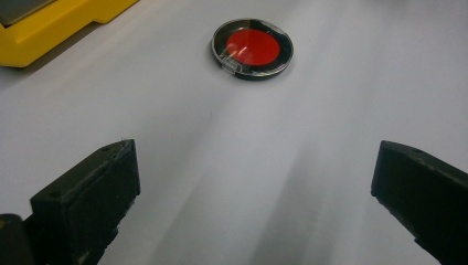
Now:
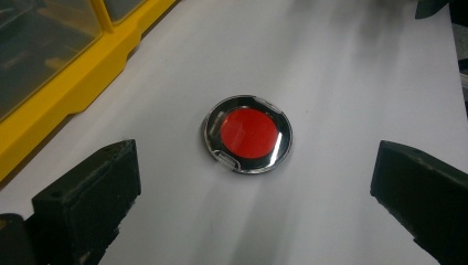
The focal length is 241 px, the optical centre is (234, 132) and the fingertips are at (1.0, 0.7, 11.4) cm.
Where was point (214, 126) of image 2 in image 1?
[221, 38]
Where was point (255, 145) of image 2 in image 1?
[258, 56]
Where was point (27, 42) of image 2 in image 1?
out of view
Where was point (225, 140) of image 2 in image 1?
[230, 50]
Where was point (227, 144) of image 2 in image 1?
[232, 52]
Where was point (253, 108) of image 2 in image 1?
[257, 29]
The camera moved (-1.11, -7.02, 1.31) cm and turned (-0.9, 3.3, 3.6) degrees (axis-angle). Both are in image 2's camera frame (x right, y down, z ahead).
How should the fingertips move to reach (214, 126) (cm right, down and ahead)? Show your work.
Same point in image 1: (221, 38)
Lens distortion: small
With the camera's turn undone = (221, 38) rotated by (0.9, -3.3, -3.6) degrees = (201, 35)
Parallax in y = 35 - 126 = -91 px
Pixels from centre = 35 - 132 = -97 px
Depth = (focal length * move down - pixels from centre * move ahead) / parallax = (241 * (-7.02) - (-97) * 1.31) / (-91) = (-1691.82 - (-127.07)) / (-91) = -1564.75 / (-91) = 17.2 cm
Right of the camera = (x - centre x) * depth / focal length = (214 - 234) * 17.2 / 241 = -1.4 cm
Down from the camera = (y - centre y) * depth / focal length = (126 - 132) * 17.2 / 241 = -0.4 cm
From the fingertips = (right, down, depth) - fingertips = (-1.4, -0.4, 17.2) - (1.0, 0.7, 11.4) = (-2.4, -1.1, 5.8) cm
Is that point where the fingertips would close? no
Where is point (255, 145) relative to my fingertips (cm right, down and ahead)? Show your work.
Same point in image 1: (258, 56)
Lens distortion: small
With the camera's turn undone = (258, 56) rotated by (0.9, -3.3, -3.6) degrees = (239, 51)
Parallax in y = 51 - 145 = -94 px
Pixels from centre = 51 - 132 = -81 px
Depth = (focal length * move down - pixels from centre * move ahead) / parallax = (241 * (-7.02) - (-81) * 1.31) / (-94) = (-1691.82 - (-106.11)) / (-94) = -1585.71 / (-94) = 16.9 cm
Right of the camera = (x - centre x) * depth / focal length = (255 - 234) * 16.9 / 241 = 1.5 cm
Down from the camera = (y - centre y) * depth / focal length = (145 - 132) * 16.9 / 241 = 0.9 cm
From the fingertips = (right, down, depth) - fingertips = (1.5, 0.9, 16.9) - (1.0, 0.7, 11.4) = (0.5, 0.2, 5.5) cm
Is that point where the fingertips would close? no
